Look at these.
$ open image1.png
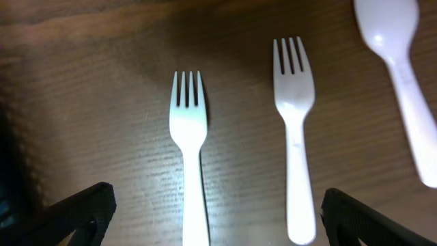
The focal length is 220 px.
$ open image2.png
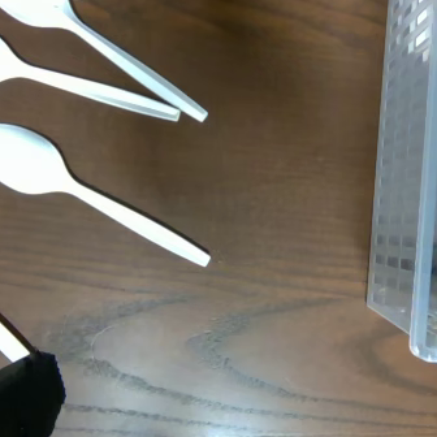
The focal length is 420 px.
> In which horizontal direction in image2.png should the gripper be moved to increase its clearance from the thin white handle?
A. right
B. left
A
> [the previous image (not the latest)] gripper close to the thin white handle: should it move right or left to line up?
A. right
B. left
A
